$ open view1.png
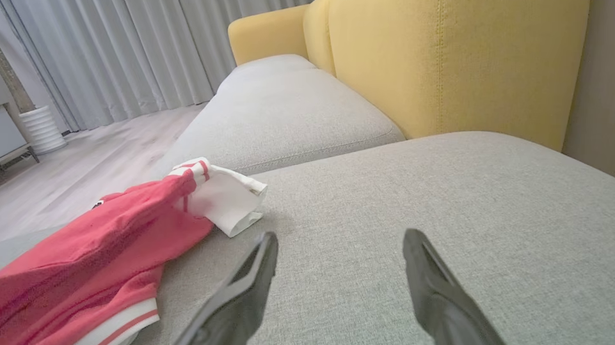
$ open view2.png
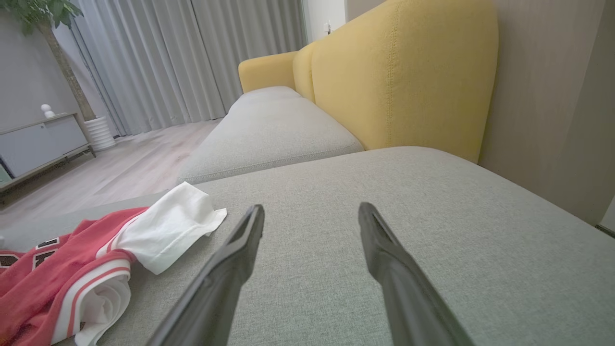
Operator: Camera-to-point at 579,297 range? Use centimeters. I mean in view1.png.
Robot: 17.0
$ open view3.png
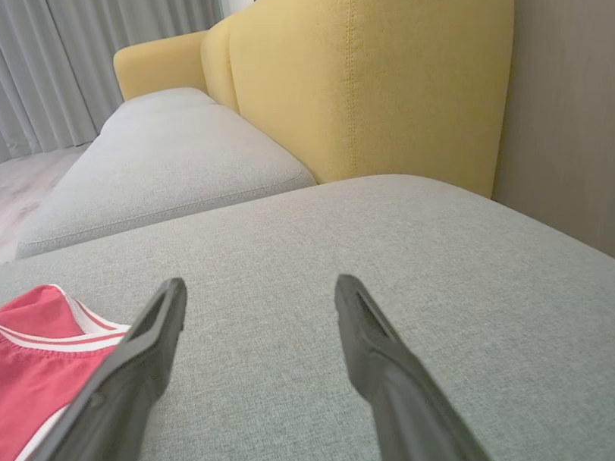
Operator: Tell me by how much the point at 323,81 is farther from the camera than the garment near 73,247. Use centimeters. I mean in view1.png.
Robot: 91.4
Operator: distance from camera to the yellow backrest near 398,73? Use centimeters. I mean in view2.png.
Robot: 54.3
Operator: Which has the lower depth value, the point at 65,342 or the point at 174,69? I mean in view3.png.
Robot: point at 65,342
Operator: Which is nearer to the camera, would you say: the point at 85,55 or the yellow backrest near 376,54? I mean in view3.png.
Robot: yellow backrest near 376,54
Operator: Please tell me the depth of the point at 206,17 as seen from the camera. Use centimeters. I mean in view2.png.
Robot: 296.1
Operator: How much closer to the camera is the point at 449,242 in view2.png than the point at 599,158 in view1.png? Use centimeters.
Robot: 31.3
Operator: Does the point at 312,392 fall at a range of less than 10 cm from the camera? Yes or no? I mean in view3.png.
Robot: No
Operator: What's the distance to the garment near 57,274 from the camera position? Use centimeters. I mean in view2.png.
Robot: 20.9
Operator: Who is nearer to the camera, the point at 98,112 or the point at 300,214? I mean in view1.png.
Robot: point at 300,214
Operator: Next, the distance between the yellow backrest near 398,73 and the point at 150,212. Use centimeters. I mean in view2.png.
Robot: 56.4
